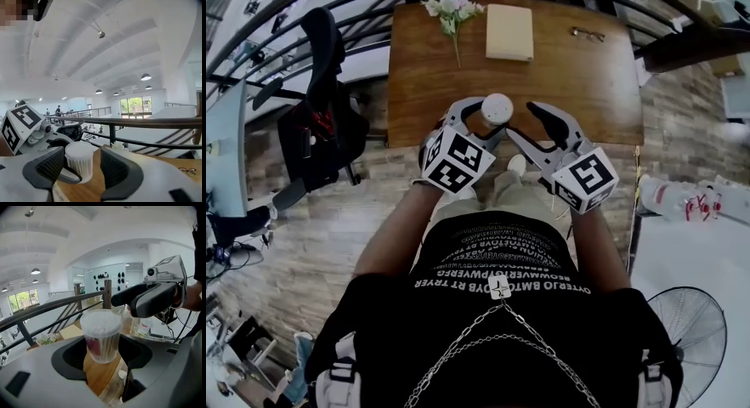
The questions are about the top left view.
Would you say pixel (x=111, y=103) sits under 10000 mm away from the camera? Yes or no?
Yes
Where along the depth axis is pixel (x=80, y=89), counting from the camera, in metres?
Its depth is about 5.315 m.
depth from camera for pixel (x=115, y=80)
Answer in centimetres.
About 583.3 cm from the camera.
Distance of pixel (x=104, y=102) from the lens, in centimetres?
It's 634.1 cm away.
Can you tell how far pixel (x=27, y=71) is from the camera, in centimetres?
About 220.7 cm from the camera.
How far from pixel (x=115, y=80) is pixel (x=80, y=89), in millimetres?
approx 2839 mm
